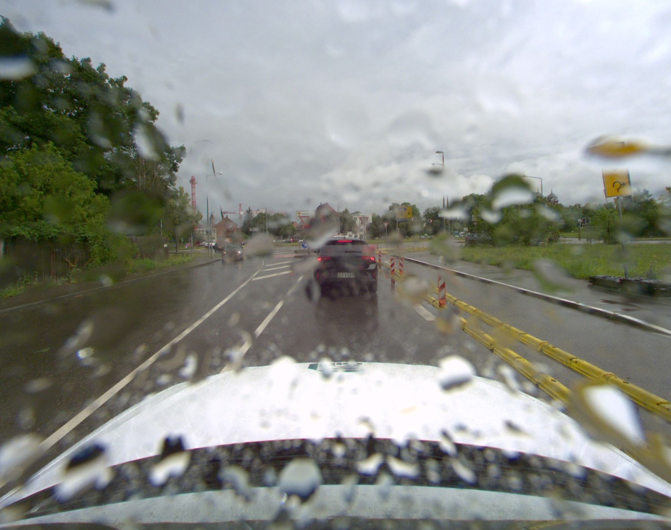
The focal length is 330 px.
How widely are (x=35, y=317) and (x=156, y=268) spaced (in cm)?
869

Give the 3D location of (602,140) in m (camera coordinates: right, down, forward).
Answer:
(6.59, -3.05, 8.06)

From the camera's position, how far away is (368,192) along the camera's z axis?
26.8 meters

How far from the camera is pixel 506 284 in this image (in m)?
9.91

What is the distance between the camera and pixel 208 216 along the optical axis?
39192 mm

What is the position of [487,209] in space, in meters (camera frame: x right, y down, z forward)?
(13.42, -4.96, 29.32)

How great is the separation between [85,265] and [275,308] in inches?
472

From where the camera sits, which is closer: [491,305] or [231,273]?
[491,305]

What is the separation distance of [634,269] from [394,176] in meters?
22.4

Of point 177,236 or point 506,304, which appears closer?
point 506,304

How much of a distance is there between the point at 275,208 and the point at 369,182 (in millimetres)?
9497

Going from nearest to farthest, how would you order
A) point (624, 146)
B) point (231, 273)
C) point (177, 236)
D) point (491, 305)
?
point (491, 305)
point (624, 146)
point (231, 273)
point (177, 236)

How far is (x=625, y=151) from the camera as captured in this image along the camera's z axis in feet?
25.5

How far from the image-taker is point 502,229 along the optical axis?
28.9 metres

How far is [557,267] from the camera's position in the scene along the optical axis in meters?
11.6

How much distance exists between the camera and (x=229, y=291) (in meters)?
9.92

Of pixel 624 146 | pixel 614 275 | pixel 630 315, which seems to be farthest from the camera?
pixel 614 275

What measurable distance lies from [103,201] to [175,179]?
12199 mm

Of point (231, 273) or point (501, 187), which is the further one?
point (501, 187)

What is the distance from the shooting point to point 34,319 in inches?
464

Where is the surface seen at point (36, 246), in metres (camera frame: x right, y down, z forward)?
(-11.12, -0.69, 12.13)

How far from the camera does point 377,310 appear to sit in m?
8.74

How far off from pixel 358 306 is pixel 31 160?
17.9 meters
